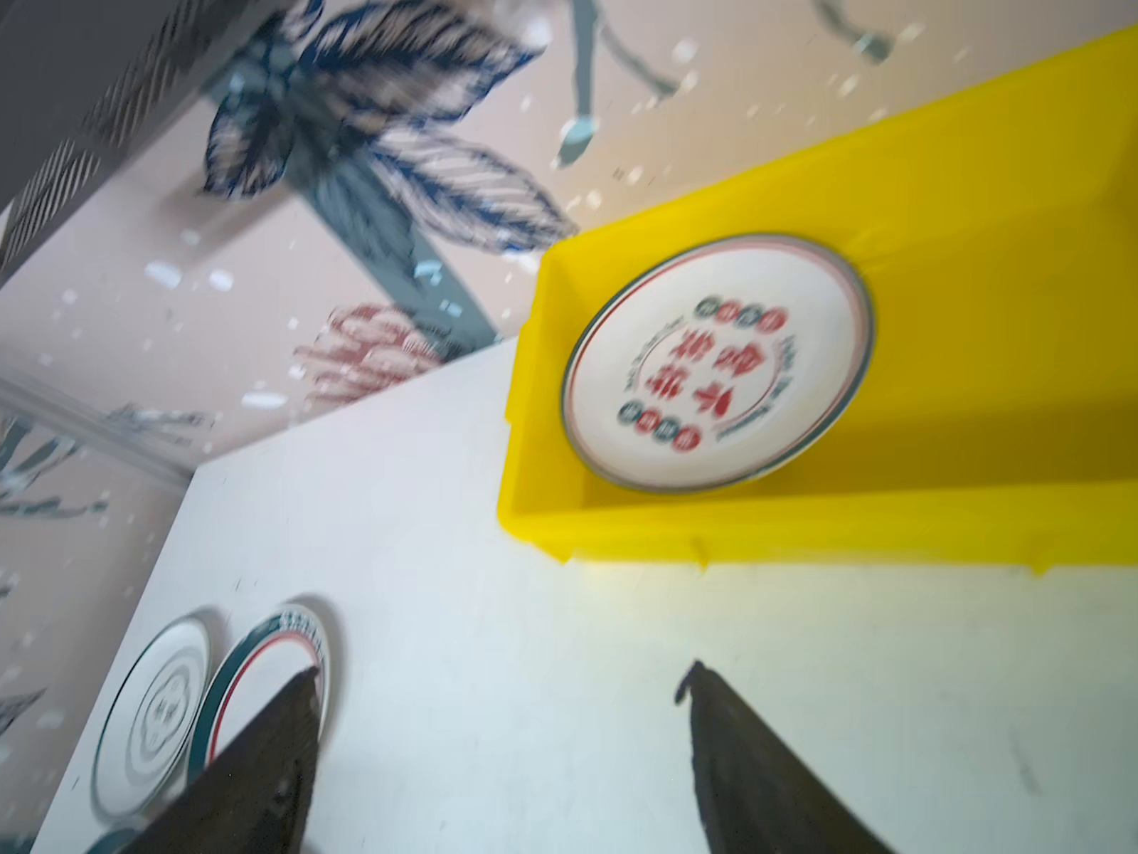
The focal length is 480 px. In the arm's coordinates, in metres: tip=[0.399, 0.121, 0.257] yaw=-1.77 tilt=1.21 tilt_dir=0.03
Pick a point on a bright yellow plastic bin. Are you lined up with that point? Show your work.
Bright yellow plastic bin: at (1003, 208)
Going straight down, the gripper lands at: (738, 781)
Gap right in the picture ≈ 0.251 m
Gap up in the picture ≈ 0.274 m
Picture right, in the arm's axes = (cos(yaw), sin(yaw)) = (cos(-1.77), sin(-1.77)) = (-0.198, -0.980)
Picture up, in the arm's axes = (-sin(yaw), cos(yaw)) = (0.980, -0.198)
Move = gap right · picture right + gap up · picture up = 0.251 · (-0.198, -0.980) + 0.274 · (0.980, -0.198) = (0.219, -0.300) m
Target = tip + move = (0.399, 0.121) + (0.219, -0.300) = (0.618, -0.179) m
Length of the move = √(0.219² + (-0.300)²) = 0.371 m
Lined up (within 0.02 m)? 0.371 ≥ 0.02, so no
